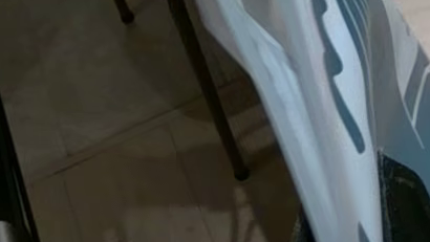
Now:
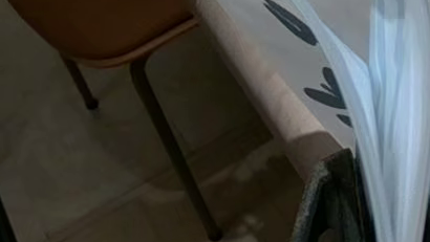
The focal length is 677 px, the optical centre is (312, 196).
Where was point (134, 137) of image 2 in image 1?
[168, 59]
